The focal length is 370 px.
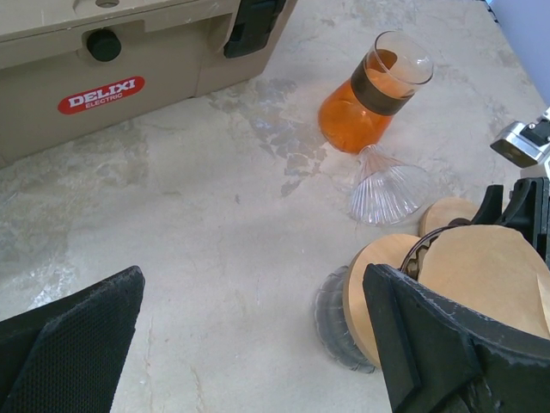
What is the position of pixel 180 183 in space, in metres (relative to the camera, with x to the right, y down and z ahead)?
(-0.100, -0.024, 0.391)

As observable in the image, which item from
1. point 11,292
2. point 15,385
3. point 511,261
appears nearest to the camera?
point 15,385

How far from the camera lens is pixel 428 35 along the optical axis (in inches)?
25.28

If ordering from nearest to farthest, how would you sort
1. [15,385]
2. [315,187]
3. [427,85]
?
1. [15,385]
2. [315,187]
3. [427,85]

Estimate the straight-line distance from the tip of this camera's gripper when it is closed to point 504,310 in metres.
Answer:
0.17

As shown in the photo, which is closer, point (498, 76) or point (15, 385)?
point (15, 385)

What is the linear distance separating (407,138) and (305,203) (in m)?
0.20

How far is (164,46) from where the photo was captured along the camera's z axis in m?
0.32

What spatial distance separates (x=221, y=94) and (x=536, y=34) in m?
0.68

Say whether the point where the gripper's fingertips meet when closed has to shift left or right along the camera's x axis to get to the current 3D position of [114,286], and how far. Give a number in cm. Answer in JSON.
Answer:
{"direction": "left", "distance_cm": 4.5}

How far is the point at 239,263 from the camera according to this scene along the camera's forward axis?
377 mm

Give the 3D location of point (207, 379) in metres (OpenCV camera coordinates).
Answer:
(-0.060, 0.155, 0.328)

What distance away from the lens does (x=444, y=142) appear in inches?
21.52

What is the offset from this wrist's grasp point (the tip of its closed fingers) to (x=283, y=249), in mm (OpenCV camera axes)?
(15, 21, 250)

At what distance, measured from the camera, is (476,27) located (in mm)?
703

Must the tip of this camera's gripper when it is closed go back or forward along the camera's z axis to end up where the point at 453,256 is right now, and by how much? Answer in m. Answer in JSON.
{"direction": "forward", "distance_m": 0.089}

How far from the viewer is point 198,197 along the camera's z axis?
0.39 m

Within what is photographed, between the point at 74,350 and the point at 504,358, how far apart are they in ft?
0.32

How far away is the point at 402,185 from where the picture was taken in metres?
0.48

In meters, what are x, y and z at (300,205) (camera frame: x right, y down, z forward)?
(0.029, -0.001, 0.427)

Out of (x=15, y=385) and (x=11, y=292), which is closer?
(x=15, y=385)

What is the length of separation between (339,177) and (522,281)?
0.848 ft

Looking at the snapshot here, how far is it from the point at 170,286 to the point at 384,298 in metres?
0.27

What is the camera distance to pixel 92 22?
0.752 ft

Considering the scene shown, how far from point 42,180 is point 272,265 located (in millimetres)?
237

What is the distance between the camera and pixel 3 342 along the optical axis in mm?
74

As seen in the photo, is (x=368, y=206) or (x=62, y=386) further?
(x=368, y=206)
